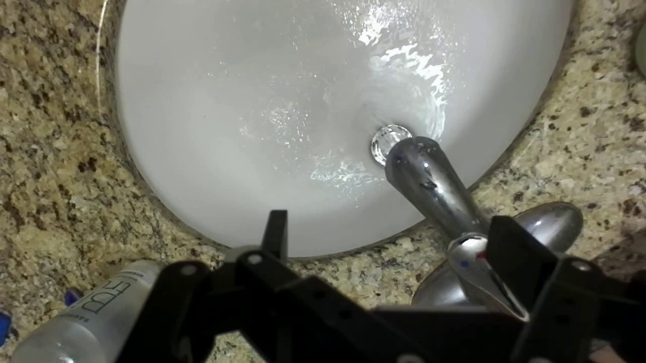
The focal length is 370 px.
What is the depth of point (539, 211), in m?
0.302
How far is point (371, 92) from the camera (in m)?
0.358
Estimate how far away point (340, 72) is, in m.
0.359
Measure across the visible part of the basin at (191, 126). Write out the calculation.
Physical size ≈ 36.0 cm
Opposite edges: (122, 128), (521, 128)
Apparent size = 521 − 122 = 399 px
